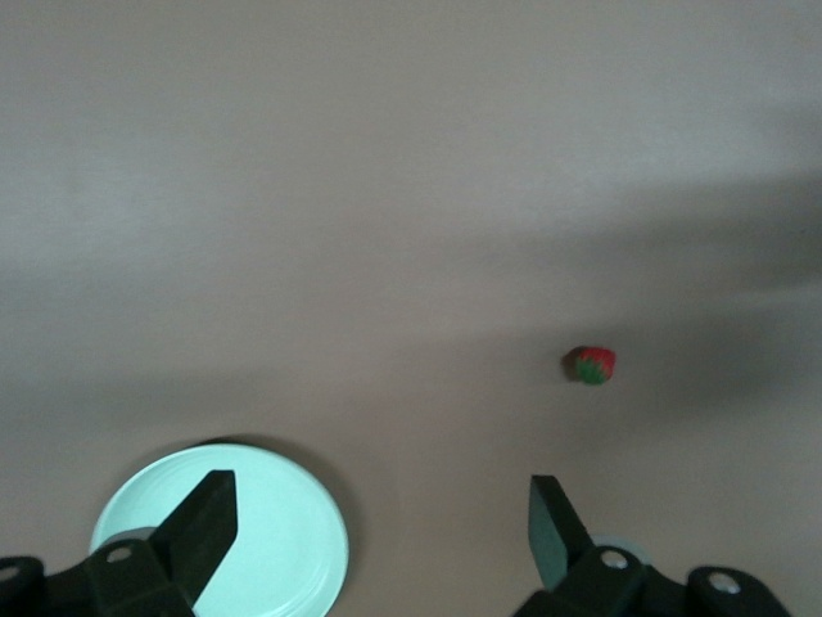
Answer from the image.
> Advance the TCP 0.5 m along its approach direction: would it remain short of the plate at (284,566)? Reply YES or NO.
NO
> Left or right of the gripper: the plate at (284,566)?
left
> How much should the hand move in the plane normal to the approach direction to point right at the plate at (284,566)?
left by 0.103 m / down by 0.178 m
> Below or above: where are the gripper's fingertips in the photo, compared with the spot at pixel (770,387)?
below
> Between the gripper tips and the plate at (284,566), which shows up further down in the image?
the plate at (284,566)
